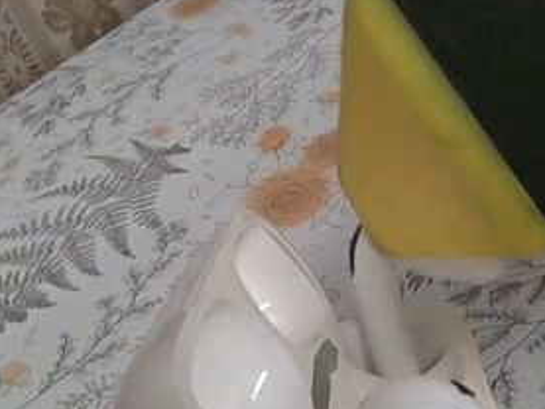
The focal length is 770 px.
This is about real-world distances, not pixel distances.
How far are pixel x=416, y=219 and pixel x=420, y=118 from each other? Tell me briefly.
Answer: That's roughly 1.7 cm.
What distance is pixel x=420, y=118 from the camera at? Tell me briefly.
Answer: Around 7.8 cm.
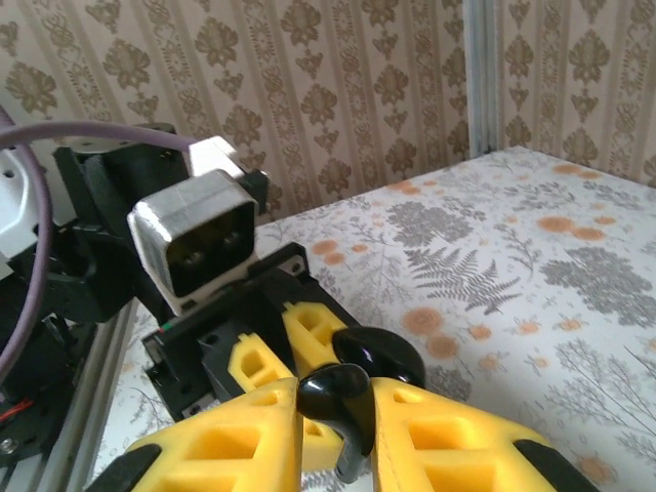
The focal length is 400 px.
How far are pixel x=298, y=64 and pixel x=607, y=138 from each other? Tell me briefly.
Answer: That's roughly 49.5 cm.
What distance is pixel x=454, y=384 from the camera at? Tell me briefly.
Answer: Around 33.2 cm.
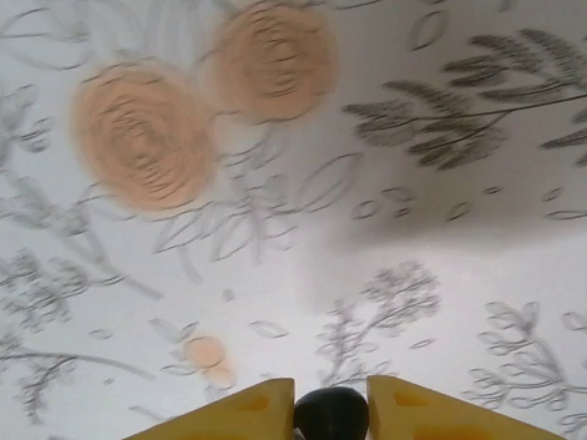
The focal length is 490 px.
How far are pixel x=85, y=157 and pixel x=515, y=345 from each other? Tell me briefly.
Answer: That's roughly 12.3 cm.
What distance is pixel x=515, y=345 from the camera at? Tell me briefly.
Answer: Around 12.0 cm.
